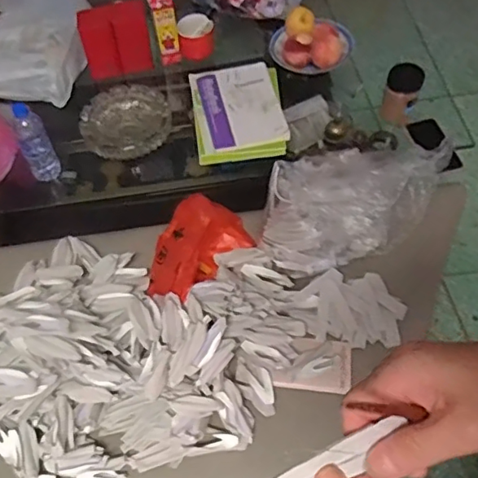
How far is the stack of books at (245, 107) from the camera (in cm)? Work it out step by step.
Edge pixels: (233, 66), (245, 161)
Actual span: about 23.5 cm
Span in pixels = sqrt((245 - 233)^2 + (161 - 66)^2) = 96 px
Focal length: about 540 px
Distance = focal length * actual span / span in pixels = 540 * 23.5 / 96 = 132.2 cm
